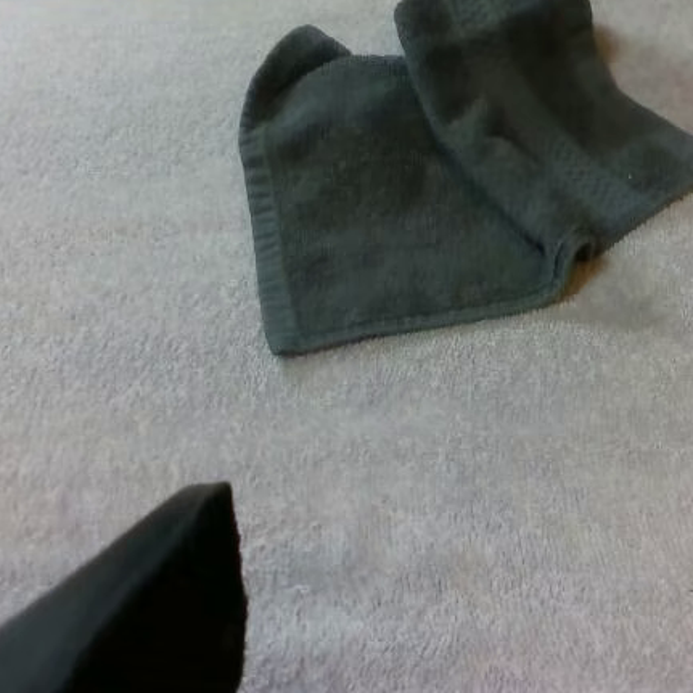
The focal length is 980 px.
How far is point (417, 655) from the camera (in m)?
0.334
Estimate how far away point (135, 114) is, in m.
0.577
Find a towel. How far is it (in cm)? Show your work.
Location: (431, 187)
Opposite edges: (254, 238), (613, 83)
Size in pixels = sqrt((613 - 254)**2 + (238 - 83)**2) = 391 px
True size ~ 20.0 cm
Depth = focal length * true size / size in pixels = 980 * 20.0 / 391 = 50.1 cm
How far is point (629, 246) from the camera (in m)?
0.447
